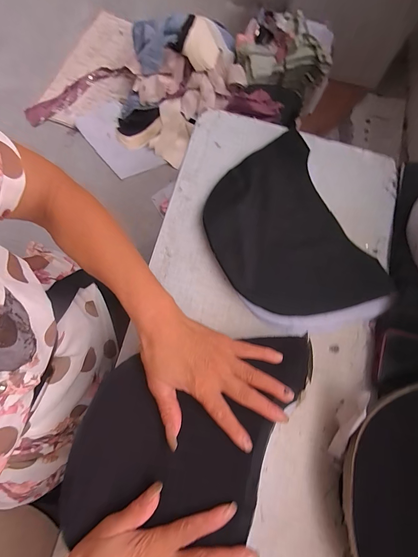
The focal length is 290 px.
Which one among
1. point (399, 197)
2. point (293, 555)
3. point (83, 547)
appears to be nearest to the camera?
point (83, 547)

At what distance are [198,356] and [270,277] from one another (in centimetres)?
16.1

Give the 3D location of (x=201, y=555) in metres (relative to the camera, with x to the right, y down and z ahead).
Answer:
(-0.007, 0.245, 0.227)

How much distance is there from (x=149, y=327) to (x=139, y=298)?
31 mm

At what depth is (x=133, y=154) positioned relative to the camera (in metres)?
0.97

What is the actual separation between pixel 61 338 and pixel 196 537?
0.27 m

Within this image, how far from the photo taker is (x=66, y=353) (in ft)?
1.16

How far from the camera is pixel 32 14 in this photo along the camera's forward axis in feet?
4.60

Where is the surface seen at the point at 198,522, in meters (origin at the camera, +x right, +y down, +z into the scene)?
(-0.009, 0.221, 0.234)

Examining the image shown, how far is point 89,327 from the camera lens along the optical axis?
1.286 feet

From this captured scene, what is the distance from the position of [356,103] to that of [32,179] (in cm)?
119.1

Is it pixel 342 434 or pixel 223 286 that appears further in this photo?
pixel 223 286

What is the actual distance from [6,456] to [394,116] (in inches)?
56.12

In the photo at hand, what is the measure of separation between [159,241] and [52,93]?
91.3 centimetres

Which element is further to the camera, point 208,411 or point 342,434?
point 342,434

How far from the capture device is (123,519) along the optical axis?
0.756 ft

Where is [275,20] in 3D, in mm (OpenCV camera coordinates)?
(191, -709, 876)

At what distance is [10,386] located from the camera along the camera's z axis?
26.0cm

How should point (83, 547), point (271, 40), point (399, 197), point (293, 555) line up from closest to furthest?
point (83, 547), point (293, 555), point (399, 197), point (271, 40)

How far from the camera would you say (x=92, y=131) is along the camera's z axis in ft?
3.20

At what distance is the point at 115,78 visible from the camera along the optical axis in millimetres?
1045

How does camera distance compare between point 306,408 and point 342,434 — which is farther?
point 306,408

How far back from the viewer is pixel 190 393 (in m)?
0.27
